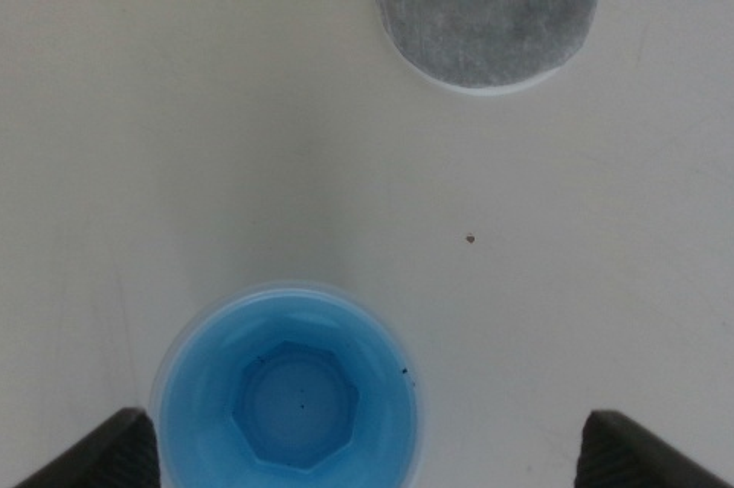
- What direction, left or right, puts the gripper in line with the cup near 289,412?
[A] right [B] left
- B
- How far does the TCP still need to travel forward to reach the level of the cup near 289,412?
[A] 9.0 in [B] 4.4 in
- B
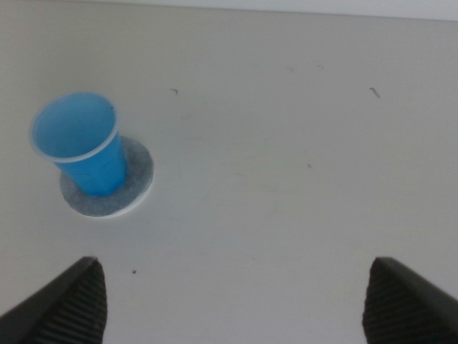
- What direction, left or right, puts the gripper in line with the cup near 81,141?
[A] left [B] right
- A
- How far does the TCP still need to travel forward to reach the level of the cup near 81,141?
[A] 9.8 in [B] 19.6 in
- A
